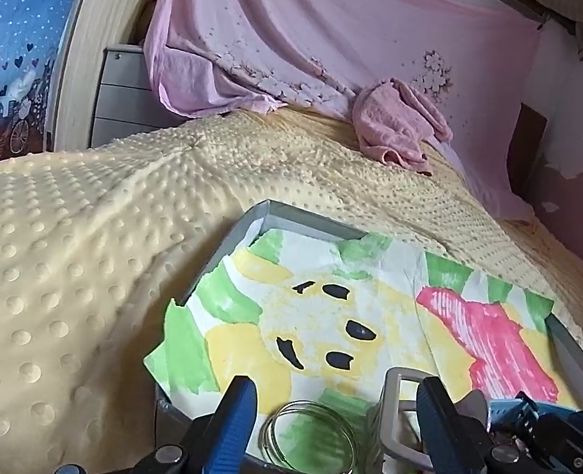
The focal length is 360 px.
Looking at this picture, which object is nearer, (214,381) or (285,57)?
(214,381)

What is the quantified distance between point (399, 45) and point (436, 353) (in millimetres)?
1485

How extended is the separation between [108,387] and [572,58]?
213.3 cm

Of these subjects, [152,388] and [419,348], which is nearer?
[152,388]

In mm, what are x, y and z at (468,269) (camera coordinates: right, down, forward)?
(177, 29, 334)

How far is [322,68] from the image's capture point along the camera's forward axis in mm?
1230

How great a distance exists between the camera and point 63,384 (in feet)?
0.409

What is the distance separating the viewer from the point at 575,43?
1.240 m

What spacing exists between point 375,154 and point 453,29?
37.27 inches

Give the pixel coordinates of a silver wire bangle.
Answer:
(308,439)

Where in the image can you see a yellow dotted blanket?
[19, 306]

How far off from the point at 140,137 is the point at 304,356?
0.500 meters

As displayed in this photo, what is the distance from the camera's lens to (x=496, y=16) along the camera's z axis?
1291 mm

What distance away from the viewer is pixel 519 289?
1.098ft

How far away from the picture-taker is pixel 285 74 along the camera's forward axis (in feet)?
3.844

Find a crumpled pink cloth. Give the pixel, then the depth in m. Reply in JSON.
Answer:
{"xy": [395, 124], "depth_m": 1.062}

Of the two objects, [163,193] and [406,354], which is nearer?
[406,354]

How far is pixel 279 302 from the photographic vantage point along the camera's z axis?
24.3cm

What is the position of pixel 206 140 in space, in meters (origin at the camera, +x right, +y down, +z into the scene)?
(-0.126, -0.144, 0.512)

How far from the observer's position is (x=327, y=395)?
0.178 meters
